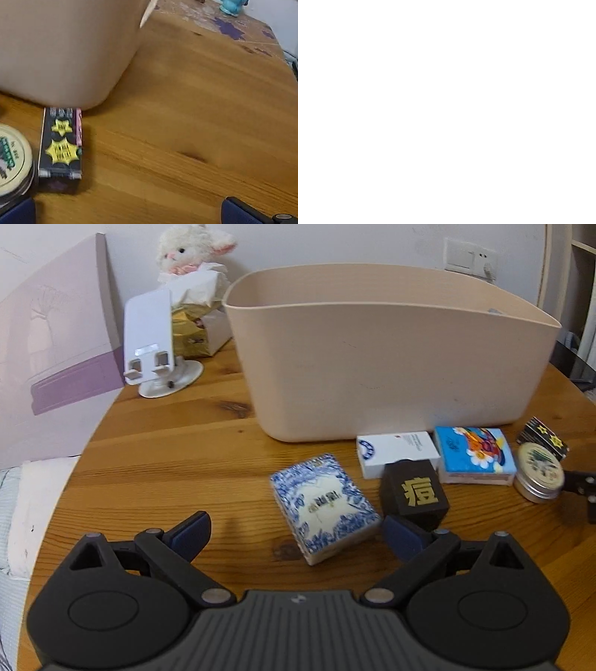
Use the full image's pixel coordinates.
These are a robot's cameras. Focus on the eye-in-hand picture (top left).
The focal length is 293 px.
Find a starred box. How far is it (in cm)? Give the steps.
Position in the image: (61, 148)
Opposite edges: (39, 150), (81, 151)
Span in pixels = √((81 − 39)² + (151 − 150)²) = 42 px
Physical span ≈ 2.4 cm
Depth = focal length × physical span / span in pixels = 293 × 2.4 / 42 = 16.7 cm
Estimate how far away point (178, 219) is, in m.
0.176
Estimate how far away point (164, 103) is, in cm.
25.6
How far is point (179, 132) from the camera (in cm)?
23.4
